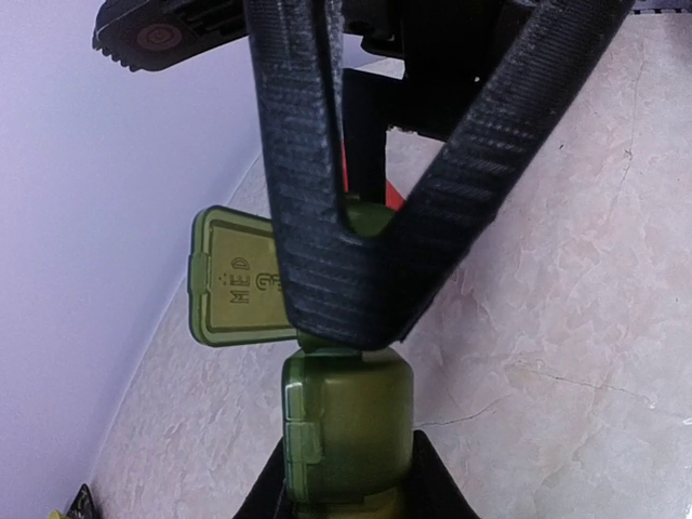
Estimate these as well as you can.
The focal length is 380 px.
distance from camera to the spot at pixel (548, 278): 242 millimetres
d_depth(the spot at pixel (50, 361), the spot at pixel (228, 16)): 393 millimetres
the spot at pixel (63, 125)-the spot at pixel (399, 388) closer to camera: the spot at pixel (399, 388)
